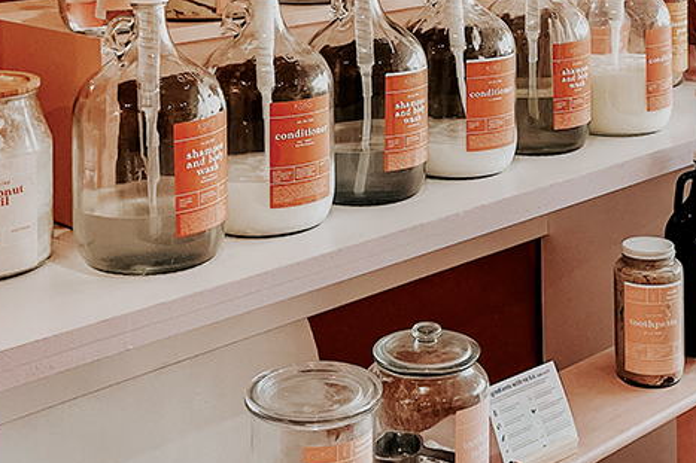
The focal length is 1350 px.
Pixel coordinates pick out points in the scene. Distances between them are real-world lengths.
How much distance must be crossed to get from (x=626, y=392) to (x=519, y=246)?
76 centimetres

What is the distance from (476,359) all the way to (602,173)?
0.36 meters

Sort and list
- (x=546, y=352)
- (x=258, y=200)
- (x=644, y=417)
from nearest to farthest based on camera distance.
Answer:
(x=258, y=200) < (x=644, y=417) < (x=546, y=352)

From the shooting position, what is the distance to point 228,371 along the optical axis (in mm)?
2045

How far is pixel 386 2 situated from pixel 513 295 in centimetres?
93

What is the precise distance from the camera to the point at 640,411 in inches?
67.0

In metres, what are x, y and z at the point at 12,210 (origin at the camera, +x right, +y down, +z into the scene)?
(-0.32, -0.02, 1.32)

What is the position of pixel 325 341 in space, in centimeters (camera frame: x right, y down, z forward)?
(-4, 18, 219)

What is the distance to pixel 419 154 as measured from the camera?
155 centimetres

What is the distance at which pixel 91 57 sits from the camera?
144 centimetres

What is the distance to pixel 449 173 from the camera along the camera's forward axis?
5.36 ft

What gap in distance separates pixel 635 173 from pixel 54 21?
2.44ft

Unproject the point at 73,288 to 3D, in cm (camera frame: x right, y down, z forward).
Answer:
(-26, 6, 132)

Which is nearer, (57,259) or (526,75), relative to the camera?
(57,259)

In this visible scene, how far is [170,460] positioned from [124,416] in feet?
0.39

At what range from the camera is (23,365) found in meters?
1.18

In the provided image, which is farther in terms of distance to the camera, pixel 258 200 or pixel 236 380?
pixel 236 380

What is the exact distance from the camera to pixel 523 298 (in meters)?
2.51

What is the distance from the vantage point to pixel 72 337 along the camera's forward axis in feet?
3.98

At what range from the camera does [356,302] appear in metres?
2.23

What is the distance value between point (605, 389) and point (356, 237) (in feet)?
1.71

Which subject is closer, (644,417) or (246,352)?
(644,417)

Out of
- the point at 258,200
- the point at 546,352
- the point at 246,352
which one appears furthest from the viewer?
the point at 546,352
